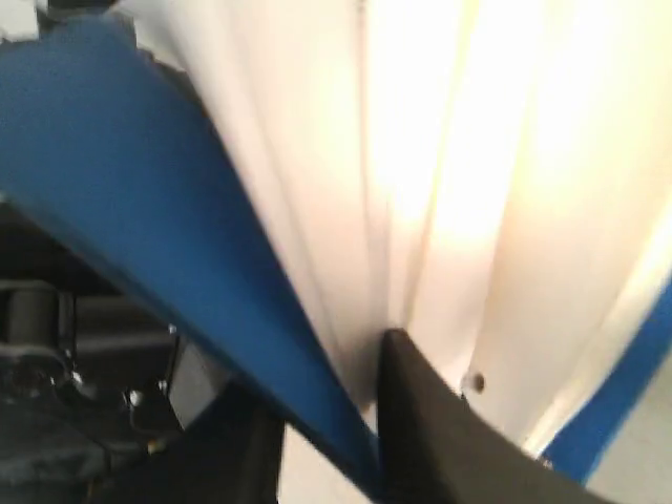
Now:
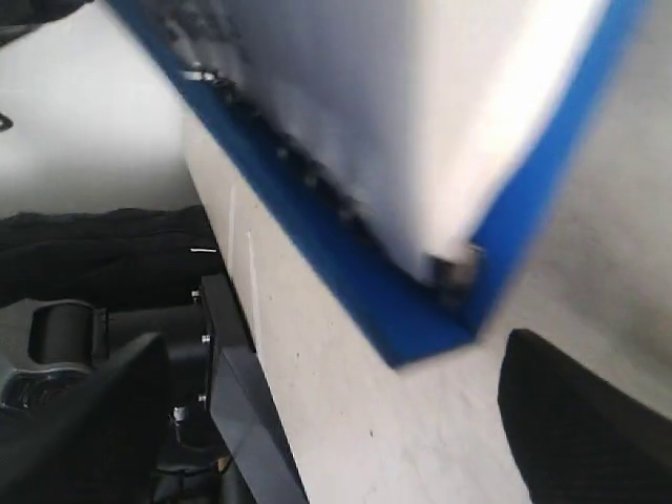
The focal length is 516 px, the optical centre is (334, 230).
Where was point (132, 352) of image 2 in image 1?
on the gripper
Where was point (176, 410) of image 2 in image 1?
[133, 395]
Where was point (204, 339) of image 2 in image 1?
[170, 329]
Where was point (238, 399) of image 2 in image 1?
[202, 389]
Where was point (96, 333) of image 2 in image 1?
[61, 317]
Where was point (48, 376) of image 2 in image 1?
[16, 359]
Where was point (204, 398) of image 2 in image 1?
[164, 385]
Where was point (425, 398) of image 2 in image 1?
hidden
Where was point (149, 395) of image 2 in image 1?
on the gripper
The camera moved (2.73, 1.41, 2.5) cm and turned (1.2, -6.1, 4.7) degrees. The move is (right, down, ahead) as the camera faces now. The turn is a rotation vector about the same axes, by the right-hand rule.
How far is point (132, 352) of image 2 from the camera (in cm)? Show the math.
Same point in image 1: it moves with the camera, so can't triangulate
Depth ≈ 10.4 cm
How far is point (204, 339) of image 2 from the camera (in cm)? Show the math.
Same point in image 1: (170, 329)
Lens distortion: small
With the camera's turn undone = (170, 329) rotated by (-1.2, 6.1, -4.7) degrees = (237, 348)
Shift in x = 237 - 204 = 33 px
Pixels from centre = 237 - 334 = -97 px
Depth = (focal length × move right - pixels from centre × move ahead) / shift = (516 × 2.73 - (-97) × 2.5) / 33 = (1408.68 - (-242.5)) / 33 = 1651.18 / 33 = 50.0 cm
